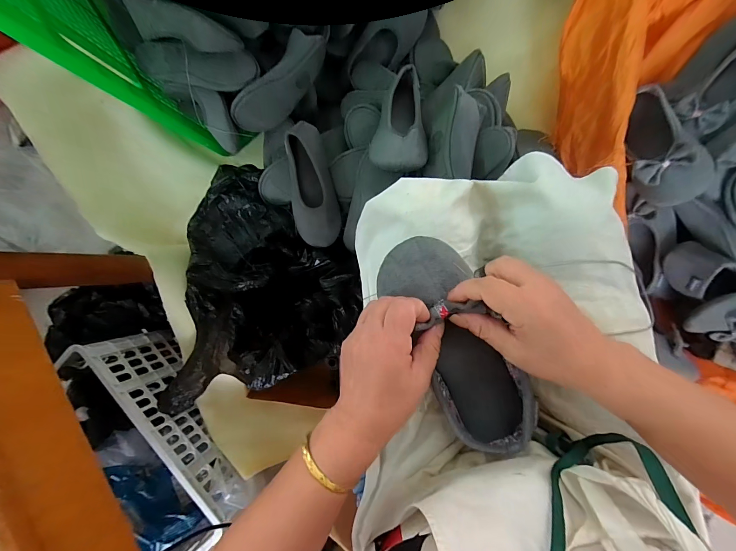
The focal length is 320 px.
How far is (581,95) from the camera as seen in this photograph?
2.034 ft

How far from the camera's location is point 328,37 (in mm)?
715

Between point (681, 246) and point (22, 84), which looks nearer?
point (681, 246)

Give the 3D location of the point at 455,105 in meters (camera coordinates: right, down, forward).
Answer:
(0.134, -0.261, 0.490)

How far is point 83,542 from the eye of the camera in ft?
1.157

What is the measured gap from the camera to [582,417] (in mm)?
326

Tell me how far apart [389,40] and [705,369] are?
2.980ft

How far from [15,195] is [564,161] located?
1.396 metres

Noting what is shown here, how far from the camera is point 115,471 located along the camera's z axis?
2.086ft

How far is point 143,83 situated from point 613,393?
91.2cm

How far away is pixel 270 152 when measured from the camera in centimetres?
70.6

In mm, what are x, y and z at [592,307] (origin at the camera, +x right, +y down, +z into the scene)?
(224, 32, 318)

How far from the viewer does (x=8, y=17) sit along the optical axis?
41.2 cm

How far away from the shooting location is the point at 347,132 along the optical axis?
25.86 inches

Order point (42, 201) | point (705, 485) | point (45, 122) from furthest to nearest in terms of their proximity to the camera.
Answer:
point (45, 122), point (42, 201), point (705, 485)

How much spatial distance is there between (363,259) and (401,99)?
1.118 feet

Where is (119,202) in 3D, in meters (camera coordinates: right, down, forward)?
(-0.632, -0.186, 0.811)

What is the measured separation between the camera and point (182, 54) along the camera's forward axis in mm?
632

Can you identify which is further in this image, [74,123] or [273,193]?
[74,123]

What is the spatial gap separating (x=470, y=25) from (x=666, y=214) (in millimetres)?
606

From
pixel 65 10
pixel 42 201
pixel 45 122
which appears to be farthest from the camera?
pixel 45 122

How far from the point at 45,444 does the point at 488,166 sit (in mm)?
695
